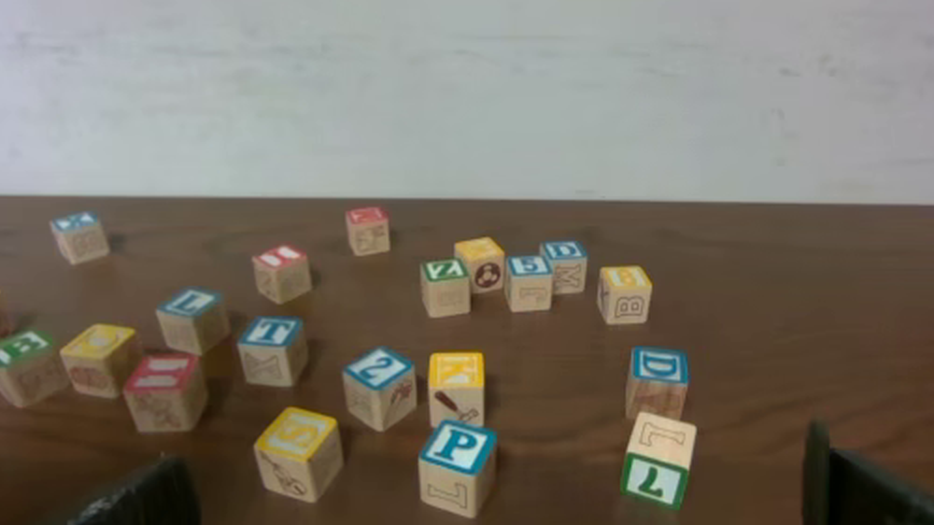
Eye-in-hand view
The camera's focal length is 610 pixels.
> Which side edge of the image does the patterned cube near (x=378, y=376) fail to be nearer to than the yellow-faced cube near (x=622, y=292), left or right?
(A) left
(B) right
B
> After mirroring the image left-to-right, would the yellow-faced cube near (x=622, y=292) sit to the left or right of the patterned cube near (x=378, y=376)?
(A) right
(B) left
B
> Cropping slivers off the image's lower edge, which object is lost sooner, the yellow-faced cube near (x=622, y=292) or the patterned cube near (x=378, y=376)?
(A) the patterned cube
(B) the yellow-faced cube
A
